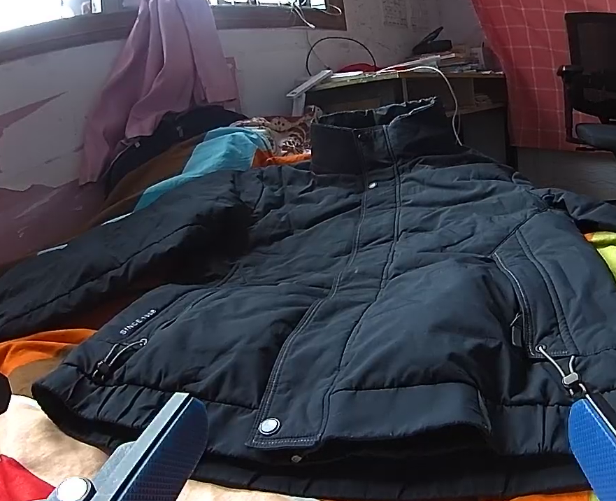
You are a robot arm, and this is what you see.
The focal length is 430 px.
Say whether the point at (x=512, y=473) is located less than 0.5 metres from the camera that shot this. Yes.
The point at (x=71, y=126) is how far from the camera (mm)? 853 millimetres.
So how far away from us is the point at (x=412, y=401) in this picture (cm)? 24.7 centimetres.
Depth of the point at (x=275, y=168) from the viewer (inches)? 31.3 inches.
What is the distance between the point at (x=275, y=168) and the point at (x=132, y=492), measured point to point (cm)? 74.9 centimetres.
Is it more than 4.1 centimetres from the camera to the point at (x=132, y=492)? Yes.
